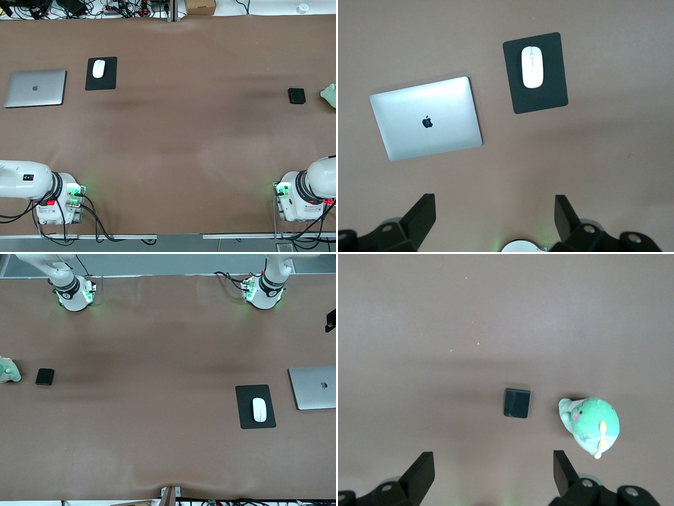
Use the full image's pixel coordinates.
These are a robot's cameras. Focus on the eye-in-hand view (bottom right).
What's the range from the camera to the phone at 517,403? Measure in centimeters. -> 59.6 cm
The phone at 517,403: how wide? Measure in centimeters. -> 7.1 cm
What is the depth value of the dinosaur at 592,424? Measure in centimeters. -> 42.6 cm
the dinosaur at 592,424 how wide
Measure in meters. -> 0.106 m
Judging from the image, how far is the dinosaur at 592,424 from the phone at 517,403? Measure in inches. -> 9.0 in
